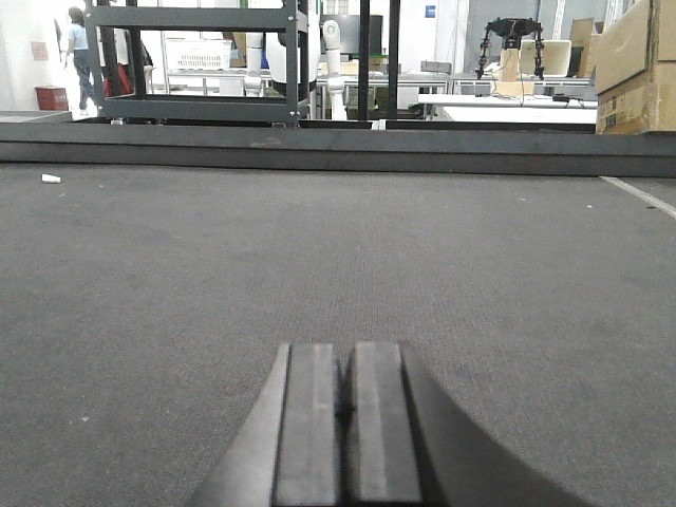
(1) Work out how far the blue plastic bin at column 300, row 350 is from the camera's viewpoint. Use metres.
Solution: blue plastic bin not found
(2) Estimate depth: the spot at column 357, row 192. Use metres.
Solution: ~0.861 m
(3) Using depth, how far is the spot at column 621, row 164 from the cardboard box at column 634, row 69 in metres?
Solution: ~0.171 m
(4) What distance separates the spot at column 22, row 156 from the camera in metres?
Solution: ~1.046 m
